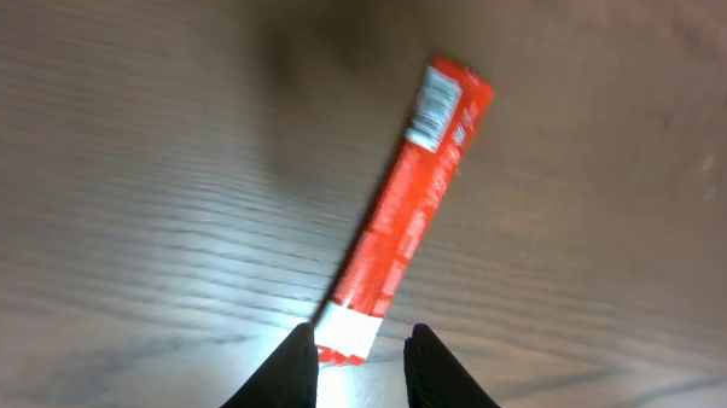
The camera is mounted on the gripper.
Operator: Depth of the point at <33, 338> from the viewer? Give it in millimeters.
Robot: 176 mm
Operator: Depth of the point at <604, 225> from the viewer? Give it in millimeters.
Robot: 216 mm
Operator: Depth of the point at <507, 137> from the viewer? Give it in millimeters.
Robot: 196 mm
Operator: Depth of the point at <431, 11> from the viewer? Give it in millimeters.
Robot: 177 mm
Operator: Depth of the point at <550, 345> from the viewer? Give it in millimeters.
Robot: 227 mm
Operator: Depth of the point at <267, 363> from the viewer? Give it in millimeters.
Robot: 71 mm
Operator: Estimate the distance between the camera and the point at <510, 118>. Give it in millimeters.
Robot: 194 mm
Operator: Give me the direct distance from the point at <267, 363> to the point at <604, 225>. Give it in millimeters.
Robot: 210 mm
